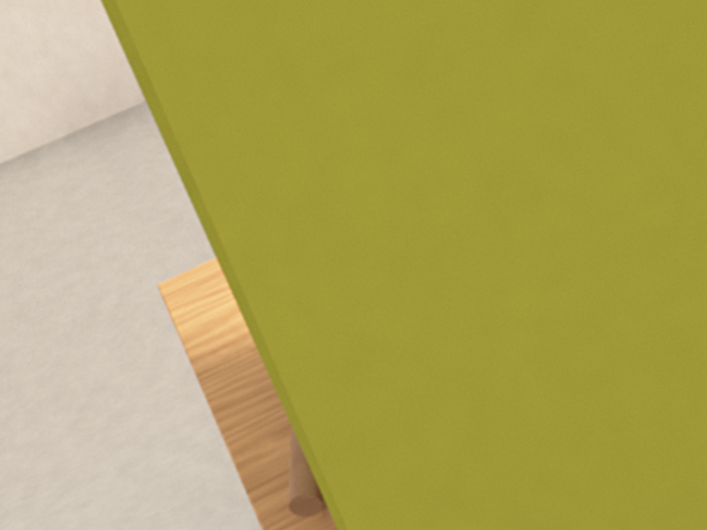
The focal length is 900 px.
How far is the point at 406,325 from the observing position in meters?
0.32

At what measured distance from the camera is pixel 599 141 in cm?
28.6

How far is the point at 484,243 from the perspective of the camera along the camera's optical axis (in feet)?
0.99

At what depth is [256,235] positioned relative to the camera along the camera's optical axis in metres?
0.29

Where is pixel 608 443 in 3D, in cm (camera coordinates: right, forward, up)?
(10.4, 36.2, -7.3)

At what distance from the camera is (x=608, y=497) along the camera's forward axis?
38.0 cm

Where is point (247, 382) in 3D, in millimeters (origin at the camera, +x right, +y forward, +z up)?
(-96, 816, -107)

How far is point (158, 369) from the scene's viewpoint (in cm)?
234.7

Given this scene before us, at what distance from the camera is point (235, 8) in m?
0.25

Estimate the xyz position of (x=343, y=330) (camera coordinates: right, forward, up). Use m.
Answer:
(-0.003, 0.317, -0.023)

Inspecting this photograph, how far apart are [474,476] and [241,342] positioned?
1.733 feet

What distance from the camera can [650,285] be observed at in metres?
0.32

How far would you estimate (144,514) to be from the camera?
6.337 ft
